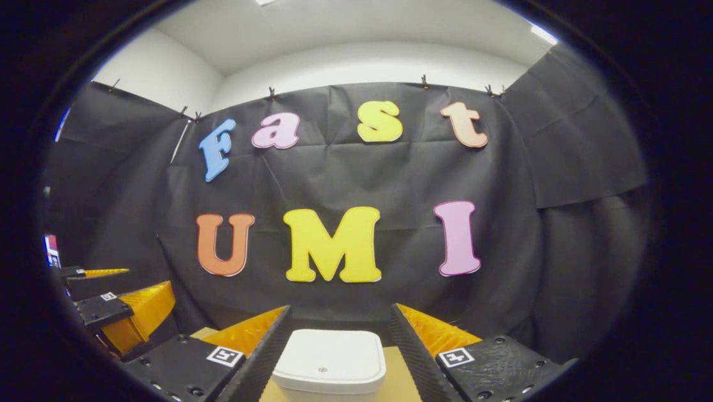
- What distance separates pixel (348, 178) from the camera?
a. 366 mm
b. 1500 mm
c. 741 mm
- c. 741 mm
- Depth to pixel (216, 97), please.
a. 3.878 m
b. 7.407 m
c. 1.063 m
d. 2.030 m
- c. 1.063 m
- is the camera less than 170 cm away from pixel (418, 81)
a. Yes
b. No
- a. Yes
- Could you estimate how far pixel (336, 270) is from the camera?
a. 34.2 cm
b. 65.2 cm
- b. 65.2 cm
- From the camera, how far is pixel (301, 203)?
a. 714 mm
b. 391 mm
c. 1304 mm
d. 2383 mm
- a. 714 mm
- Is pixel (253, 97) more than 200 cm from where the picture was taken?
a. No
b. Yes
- a. No
